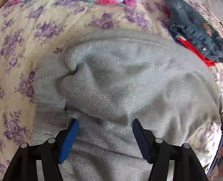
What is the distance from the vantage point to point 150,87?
144 millimetres

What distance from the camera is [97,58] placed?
118 mm

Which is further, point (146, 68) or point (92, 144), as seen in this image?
point (146, 68)

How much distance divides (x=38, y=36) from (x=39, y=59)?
1.87 inches

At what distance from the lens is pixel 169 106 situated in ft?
0.513

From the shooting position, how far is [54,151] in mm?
58

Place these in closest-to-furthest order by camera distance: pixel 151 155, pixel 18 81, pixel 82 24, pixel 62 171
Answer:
pixel 151 155 → pixel 62 171 → pixel 18 81 → pixel 82 24

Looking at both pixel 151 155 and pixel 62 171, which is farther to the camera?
pixel 62 171

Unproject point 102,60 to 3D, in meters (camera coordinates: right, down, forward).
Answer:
(-0.011, -0.036, 0.118)

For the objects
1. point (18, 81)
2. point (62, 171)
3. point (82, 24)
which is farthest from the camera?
point (82, 24)

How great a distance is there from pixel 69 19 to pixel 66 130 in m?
0.176

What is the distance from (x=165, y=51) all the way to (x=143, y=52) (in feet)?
0.175

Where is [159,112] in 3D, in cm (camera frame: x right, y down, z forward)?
(7.6, 3.4, 14.5)

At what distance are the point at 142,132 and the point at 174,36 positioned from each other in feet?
0.797

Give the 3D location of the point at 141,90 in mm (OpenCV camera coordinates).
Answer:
(42, 0, 135)

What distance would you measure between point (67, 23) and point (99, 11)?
0.209 feet

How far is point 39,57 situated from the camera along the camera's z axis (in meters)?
0.122

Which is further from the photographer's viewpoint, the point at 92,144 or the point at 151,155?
the point at 92,144

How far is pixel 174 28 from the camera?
170 mm

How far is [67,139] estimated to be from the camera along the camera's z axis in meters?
0.074

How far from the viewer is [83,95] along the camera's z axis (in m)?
0.106

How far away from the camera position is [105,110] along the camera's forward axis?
0.367ft

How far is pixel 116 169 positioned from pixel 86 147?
49mm
